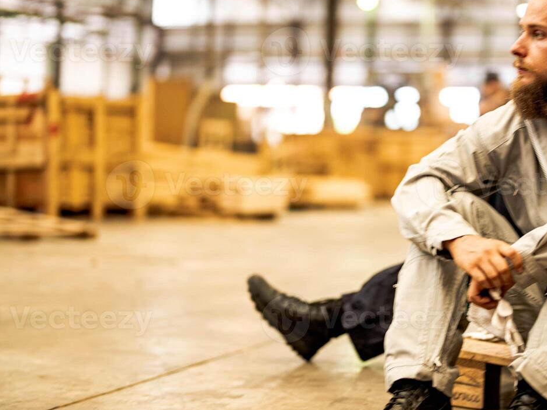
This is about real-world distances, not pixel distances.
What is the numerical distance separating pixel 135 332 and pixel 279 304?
0.93 metres

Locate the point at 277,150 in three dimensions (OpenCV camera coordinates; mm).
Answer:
(87, -1035, 16461)

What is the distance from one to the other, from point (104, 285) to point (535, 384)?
382cm

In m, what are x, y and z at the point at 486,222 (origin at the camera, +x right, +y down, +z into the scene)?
(0.61, 0.05, 2.43)

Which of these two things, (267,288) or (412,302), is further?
(267,288)

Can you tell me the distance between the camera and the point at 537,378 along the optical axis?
2.12m

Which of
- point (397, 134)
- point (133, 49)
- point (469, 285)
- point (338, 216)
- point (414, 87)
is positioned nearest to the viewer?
point (469, 285)

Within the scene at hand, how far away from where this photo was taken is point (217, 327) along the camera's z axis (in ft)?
13.9

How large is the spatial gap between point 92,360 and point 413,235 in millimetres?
1638

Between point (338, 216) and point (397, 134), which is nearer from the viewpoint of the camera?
point (338, 216)

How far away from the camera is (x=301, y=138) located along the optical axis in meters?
17.2

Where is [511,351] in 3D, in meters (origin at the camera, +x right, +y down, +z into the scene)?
(0.67, 0.41, 2.38)

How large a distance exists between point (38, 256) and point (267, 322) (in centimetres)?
405

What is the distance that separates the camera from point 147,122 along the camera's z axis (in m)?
13.8

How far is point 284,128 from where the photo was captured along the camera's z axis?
1117 inches

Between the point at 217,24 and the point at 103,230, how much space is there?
2353 centimetres

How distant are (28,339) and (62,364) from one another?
22.5 inches

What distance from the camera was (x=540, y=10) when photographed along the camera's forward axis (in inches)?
95.3

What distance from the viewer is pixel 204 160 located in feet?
42.2

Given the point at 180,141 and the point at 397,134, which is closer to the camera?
the point at 180,141

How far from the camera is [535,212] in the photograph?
8.18ft

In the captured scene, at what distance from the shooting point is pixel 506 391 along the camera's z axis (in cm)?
301

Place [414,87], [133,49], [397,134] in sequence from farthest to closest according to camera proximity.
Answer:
[133,49] > [414,87] > [397,134]
